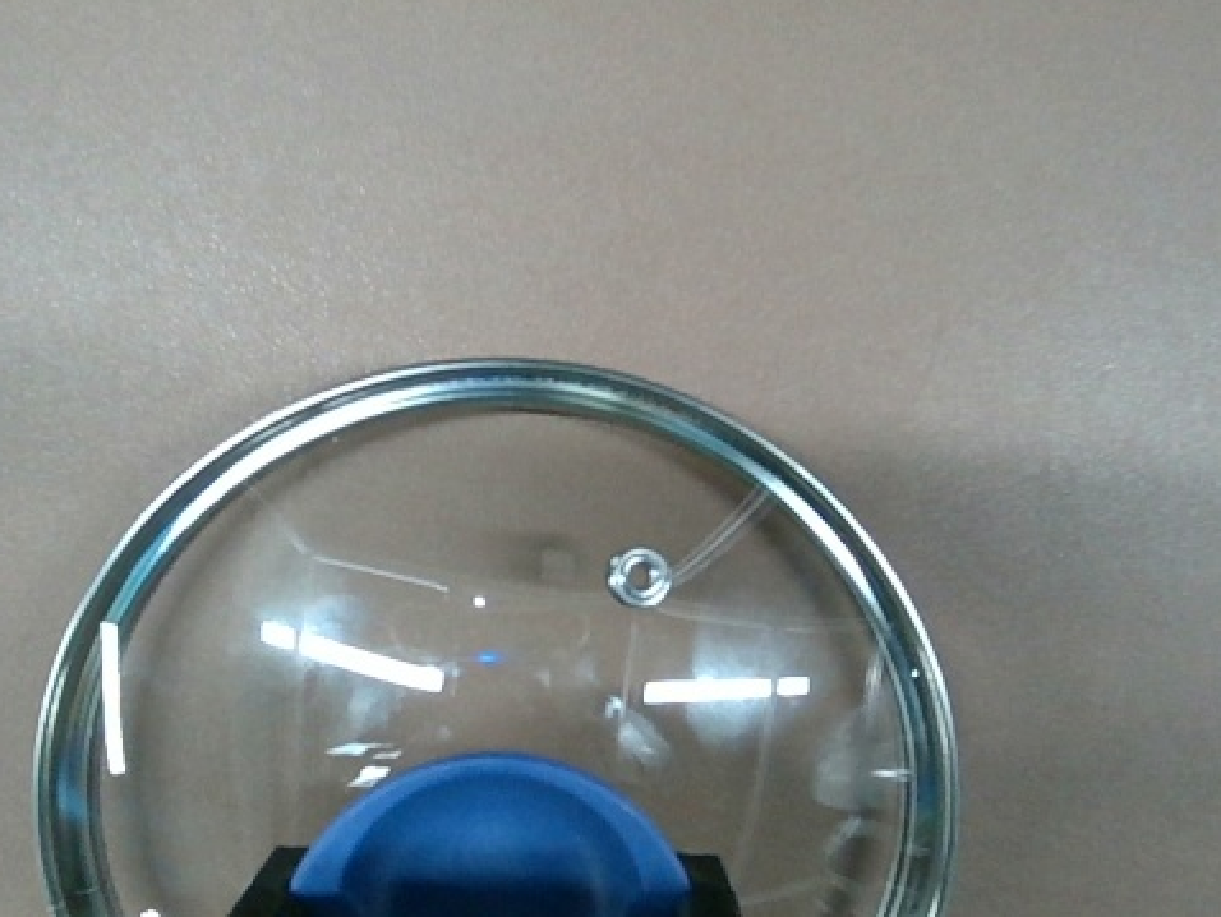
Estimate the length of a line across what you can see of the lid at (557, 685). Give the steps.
Real size: about 17.2 cm
Edges: (57, 665), (945, 702)
Apparent size = sqrt((945 - 57)^2 + (702 - 665)^2) = 889 px
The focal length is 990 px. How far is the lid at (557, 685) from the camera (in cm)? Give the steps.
Depth = focal length * real size / apparent size = 990 * 17.2 / 889 = 19.2 cm
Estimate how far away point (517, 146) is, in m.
0.183
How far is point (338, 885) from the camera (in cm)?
14.6
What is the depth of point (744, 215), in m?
0.185
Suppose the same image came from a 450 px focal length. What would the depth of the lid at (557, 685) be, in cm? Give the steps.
Depth = focal length * real size / apparent size = 450 * 17.2 / 889 = 8.7 cm
